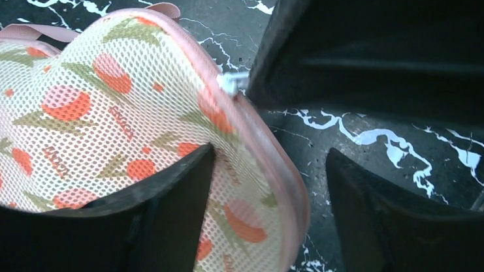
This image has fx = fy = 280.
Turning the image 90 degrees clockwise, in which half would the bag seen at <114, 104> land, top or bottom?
Top
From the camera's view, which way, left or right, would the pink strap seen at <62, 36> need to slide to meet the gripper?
Right
